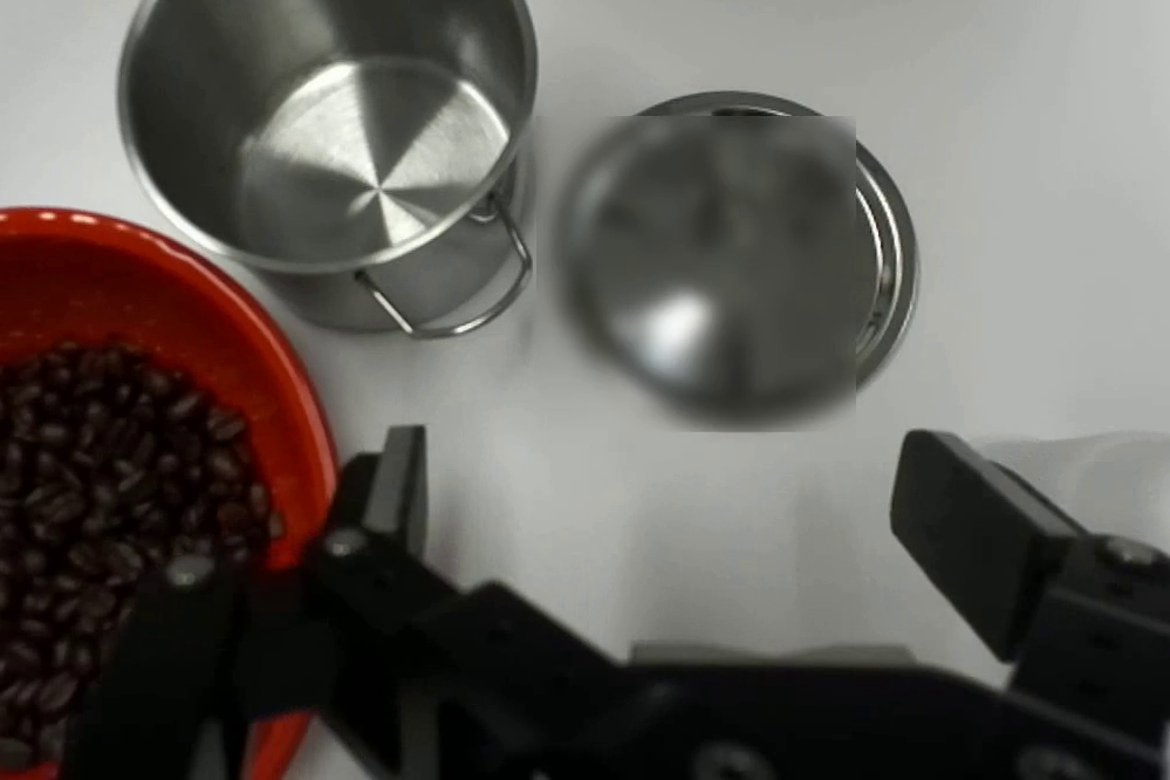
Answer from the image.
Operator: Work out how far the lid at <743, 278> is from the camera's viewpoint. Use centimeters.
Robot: 24.3
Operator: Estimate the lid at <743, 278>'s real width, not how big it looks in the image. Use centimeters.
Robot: 8.7
